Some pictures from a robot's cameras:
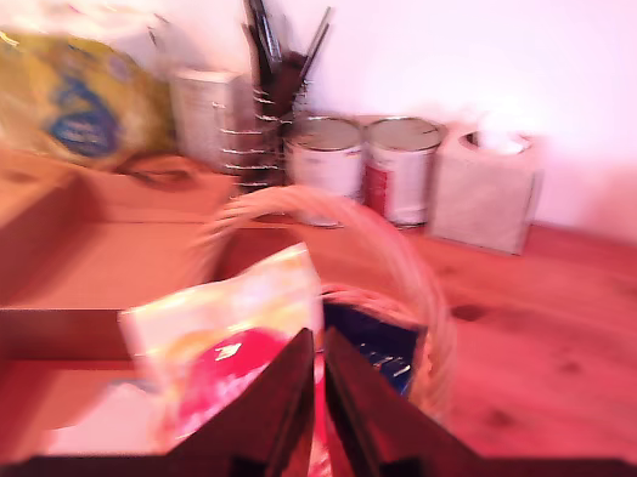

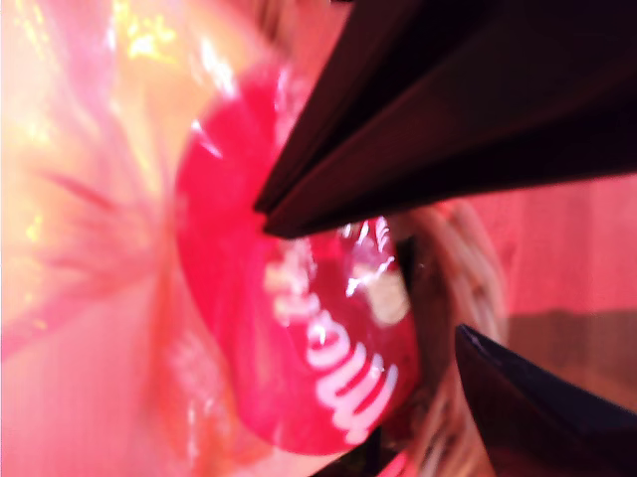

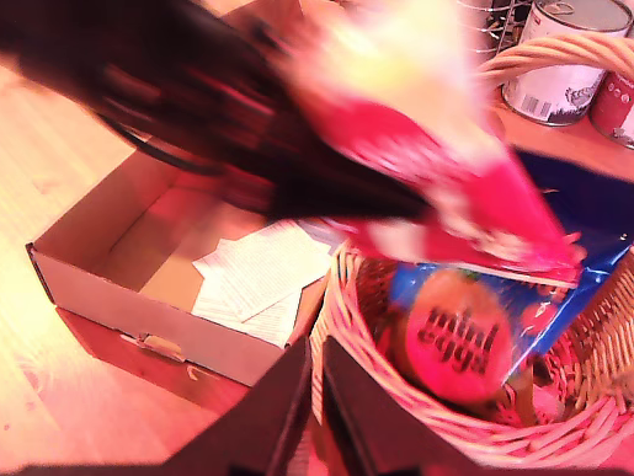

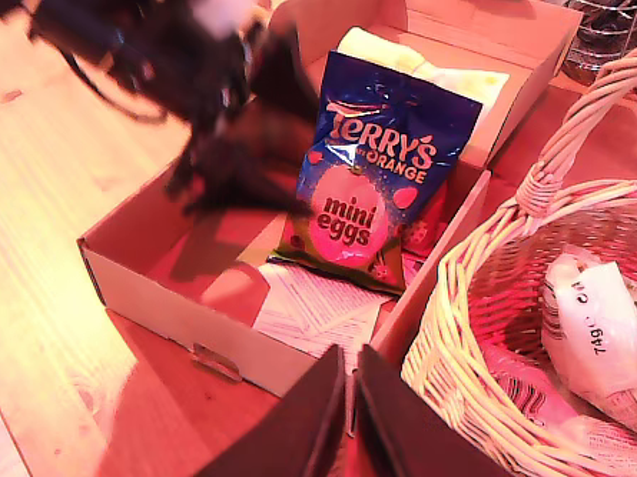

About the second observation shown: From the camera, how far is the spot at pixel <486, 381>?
0.110 metres.

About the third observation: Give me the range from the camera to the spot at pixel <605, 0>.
0.601 metres.

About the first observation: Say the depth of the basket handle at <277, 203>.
0.288 metres.

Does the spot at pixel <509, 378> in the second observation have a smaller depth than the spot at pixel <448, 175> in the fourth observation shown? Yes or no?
Yes.

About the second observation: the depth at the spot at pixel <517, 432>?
0.097 metres.

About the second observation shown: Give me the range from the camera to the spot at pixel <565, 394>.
0.090 metres.

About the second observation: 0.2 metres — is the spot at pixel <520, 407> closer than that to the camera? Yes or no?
Yes.

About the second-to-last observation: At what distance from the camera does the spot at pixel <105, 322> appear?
0.404 metres.

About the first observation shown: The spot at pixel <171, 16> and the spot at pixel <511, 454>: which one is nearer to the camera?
The spot at pixel <511, 454>.

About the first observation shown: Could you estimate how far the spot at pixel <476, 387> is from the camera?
0.503 metres.

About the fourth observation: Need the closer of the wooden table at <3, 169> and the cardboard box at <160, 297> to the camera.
The cardboard box.

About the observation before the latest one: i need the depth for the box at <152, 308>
0.357 metres.

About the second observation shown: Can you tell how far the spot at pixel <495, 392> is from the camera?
0.105 metres.

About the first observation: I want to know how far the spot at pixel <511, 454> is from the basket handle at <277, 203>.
0.303 metres.

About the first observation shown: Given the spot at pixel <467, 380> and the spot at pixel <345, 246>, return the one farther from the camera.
The spot at pixel <345, 246>.

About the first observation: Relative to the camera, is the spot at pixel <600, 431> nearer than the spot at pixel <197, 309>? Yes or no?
No.

